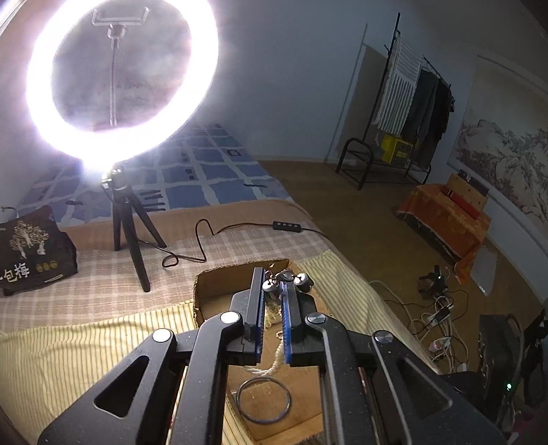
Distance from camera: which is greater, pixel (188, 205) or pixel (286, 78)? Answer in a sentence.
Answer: I think pixel (286, 78).
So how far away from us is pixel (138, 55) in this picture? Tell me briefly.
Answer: Roughly 0.16 meters from the viewpoint.
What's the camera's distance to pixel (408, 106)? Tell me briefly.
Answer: Roughly 1.59 meters from the viewpoint.
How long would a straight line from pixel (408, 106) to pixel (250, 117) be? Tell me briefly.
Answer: About 1.50 meters, straight-line.
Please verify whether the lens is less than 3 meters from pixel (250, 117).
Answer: yes
